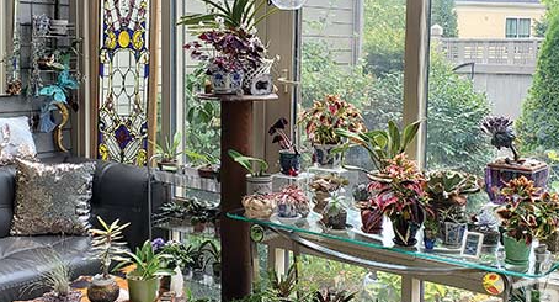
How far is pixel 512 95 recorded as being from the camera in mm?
3378

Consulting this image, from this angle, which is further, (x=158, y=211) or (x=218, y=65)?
(x=158, y=211)

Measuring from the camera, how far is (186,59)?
4.58 m

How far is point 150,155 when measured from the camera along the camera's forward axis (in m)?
4.70

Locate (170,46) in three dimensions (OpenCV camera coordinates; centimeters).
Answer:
(-65, -63, 458)

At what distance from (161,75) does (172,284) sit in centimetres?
164

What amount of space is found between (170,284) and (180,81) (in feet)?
5.19

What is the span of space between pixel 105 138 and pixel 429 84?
2249 millimetres

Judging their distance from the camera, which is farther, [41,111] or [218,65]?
[41,111]

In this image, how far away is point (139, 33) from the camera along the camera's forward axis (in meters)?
4.72

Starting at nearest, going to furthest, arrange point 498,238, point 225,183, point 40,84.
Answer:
point 498,238
point 225,183
point 40,84

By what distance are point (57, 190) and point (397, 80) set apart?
201cm

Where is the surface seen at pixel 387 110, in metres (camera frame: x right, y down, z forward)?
(0.52, -0.20, 3.76)

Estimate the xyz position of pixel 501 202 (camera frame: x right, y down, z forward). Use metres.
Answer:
(0.88, 0.20, 3.14)

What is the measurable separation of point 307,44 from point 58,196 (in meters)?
1.65

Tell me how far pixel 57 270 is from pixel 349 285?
144 cm

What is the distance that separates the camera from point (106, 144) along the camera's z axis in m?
4.91

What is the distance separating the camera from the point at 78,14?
16.2ft

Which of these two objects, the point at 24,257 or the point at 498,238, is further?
the point at 24,257

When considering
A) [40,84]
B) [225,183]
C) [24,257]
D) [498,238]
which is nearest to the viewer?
[498,238]

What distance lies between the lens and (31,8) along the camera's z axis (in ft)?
15.7

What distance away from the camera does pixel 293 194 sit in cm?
324

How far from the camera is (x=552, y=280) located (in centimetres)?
333
